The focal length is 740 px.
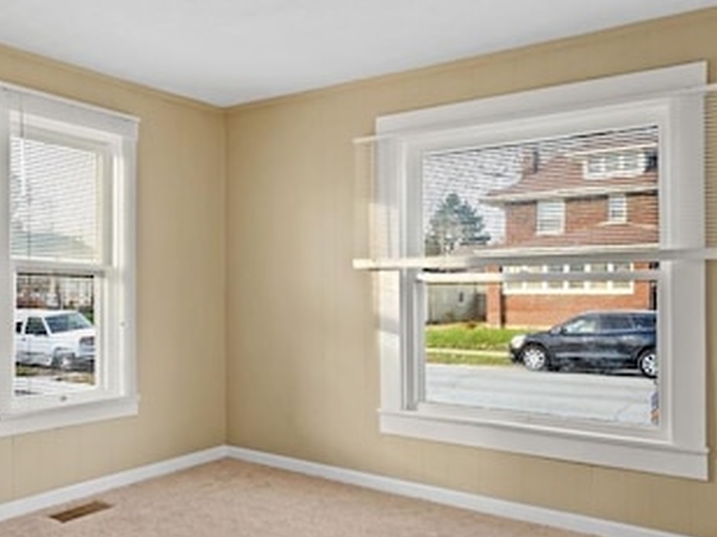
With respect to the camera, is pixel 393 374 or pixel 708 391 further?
pixel 393 374

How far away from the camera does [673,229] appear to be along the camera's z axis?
11.8 feet

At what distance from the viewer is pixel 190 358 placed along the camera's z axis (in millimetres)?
4726

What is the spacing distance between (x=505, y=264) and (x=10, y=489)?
9.27 ft

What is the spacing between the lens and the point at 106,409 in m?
4.09

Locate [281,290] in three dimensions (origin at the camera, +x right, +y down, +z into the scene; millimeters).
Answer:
(-515, 148, 4780)

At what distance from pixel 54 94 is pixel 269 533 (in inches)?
100

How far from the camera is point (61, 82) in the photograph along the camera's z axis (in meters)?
3.89

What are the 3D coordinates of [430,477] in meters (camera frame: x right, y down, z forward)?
(0.39, 1.17, 4.18)

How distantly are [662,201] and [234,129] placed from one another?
2660 mm

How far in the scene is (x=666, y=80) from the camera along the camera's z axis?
11.9 feet

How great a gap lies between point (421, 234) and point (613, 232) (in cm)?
102

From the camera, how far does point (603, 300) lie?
151 inches

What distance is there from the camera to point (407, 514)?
3.87 meters

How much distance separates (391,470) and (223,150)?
2.38 metres

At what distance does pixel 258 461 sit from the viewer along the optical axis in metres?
4.81

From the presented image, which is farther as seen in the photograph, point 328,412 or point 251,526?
point 328,412

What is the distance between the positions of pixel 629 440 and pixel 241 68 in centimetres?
275

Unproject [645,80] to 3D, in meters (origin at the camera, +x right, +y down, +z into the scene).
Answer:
(1.28, -0.85, 3.67)

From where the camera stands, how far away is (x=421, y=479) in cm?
421
